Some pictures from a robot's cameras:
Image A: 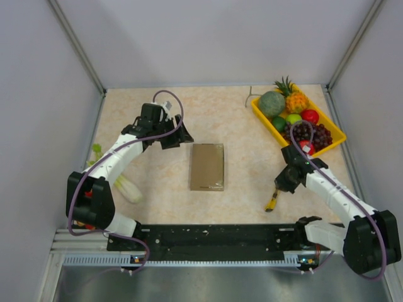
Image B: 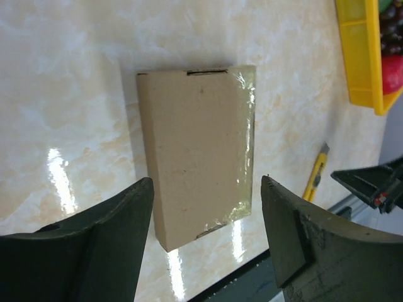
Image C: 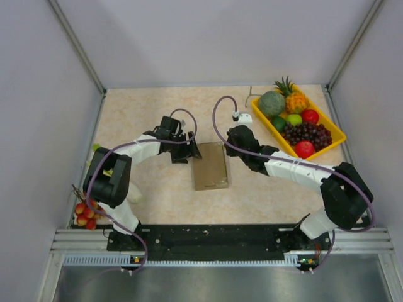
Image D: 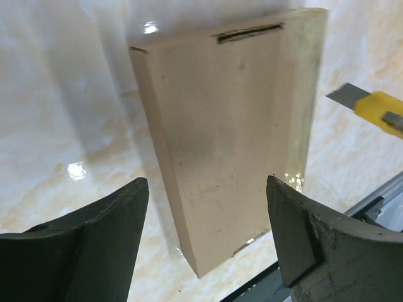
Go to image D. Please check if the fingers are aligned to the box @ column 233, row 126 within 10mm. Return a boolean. false
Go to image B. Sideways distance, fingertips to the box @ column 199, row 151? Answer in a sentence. I'd say 8mm left.
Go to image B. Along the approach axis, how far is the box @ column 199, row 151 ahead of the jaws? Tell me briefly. 93mm in the pointing direction.
